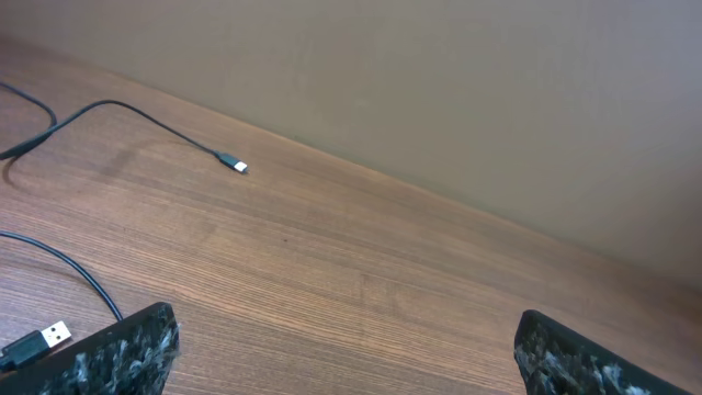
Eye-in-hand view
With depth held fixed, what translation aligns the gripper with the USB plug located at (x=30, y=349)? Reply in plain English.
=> Shift it 7.5 inches left and 4.0 inches down.
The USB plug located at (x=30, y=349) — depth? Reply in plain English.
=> Its depth is about 8.2 inches.
